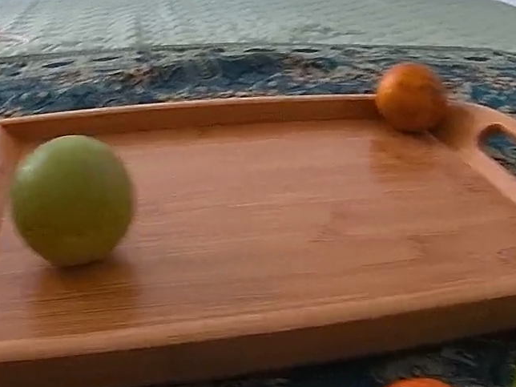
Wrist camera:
Prompt: If the robot turns its camera a little to the left, does the orange at (411,96) move toward the middle of the view?
Response: no

Prompt: Scanning this photo from bottom to top, which of the green apple at (70,200) or the orange at (411,96) do you reach last?
Response: the orange

Prompt: If they were matching objects, which would take up more pixels in this wrist-camera shot, the green apple at (70,200) or the orange at (411,96)?
Response: the green apple

Prompt: Suppose the image is mirrored so that its top and bottom trade places. Is the orange at (411,96) then on the left or right side?
Response: right

Prompt: To find the green apple at (70,200) in a copy of this photo rotated 180 degrees, should you look on the right or left?
Response: right

